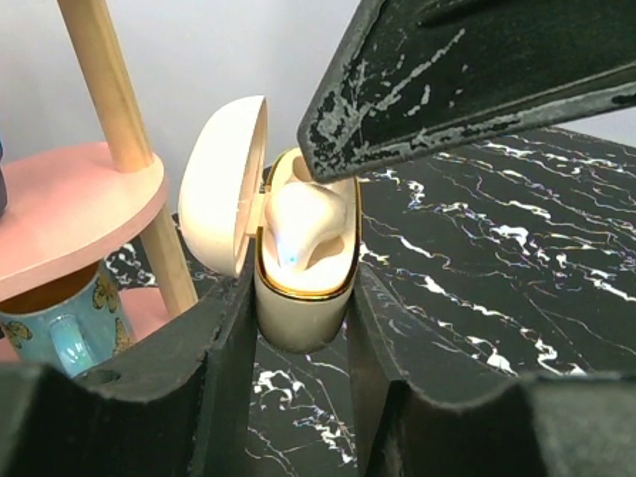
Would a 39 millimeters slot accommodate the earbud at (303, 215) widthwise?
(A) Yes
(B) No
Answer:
A
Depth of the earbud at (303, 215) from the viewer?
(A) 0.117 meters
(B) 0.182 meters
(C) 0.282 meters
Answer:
A
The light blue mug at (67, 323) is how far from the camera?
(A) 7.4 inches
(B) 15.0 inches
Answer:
B
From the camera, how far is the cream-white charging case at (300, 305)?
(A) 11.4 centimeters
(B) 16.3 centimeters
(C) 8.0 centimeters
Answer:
A
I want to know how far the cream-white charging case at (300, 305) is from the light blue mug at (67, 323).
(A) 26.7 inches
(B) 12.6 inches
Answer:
B
